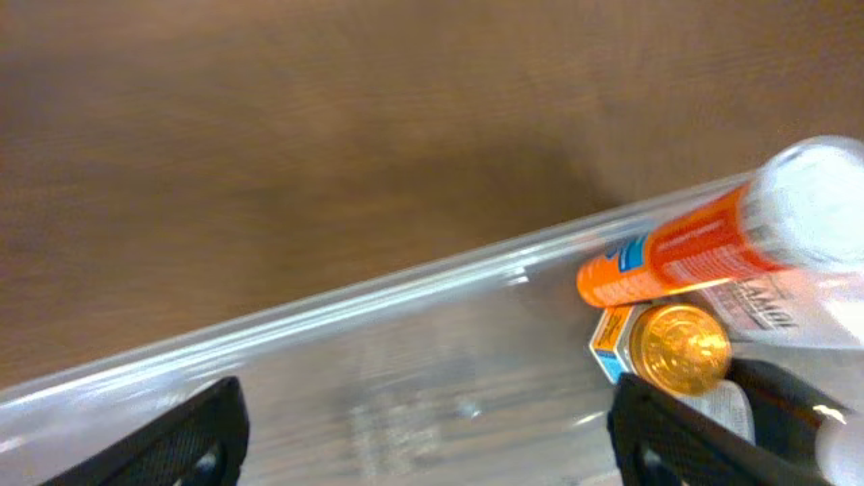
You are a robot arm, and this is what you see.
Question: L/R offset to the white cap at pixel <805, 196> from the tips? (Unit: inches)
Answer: right: 4.1 inches

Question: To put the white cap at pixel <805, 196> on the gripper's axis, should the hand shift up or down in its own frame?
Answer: up

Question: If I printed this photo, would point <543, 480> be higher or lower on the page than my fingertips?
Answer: lower

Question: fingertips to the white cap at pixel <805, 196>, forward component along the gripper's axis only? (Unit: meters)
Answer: 0.043 meters

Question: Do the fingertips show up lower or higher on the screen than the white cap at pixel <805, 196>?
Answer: lower

